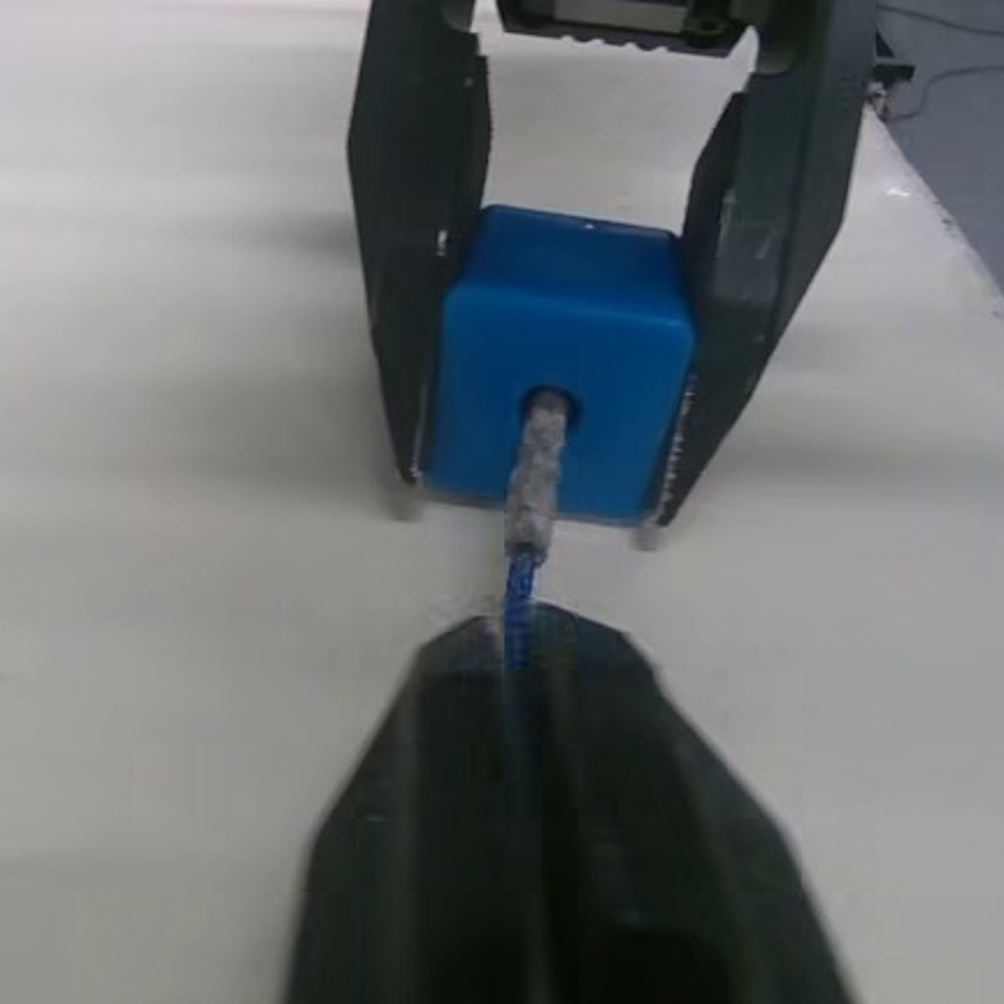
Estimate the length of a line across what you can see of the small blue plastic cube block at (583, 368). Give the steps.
Real span ≈ 2.9 cm
Edge pixels: (443, 346), (684, 385)
Apparent span = √((684 - 443)² + (385 - 346)²) = 244 px
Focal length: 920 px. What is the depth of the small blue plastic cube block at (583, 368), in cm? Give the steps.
Distance = focal length × real span / apparent span = 920 × 2.9 / 244 = 10.9 cm
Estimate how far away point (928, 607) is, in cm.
11.5
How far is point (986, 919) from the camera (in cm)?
8.8
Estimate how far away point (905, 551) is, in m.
0.121
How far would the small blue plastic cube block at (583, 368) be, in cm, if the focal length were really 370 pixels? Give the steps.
Distance = focal length × real span / apparent span = 370 × 2.9 / 244 = 4.4 cm
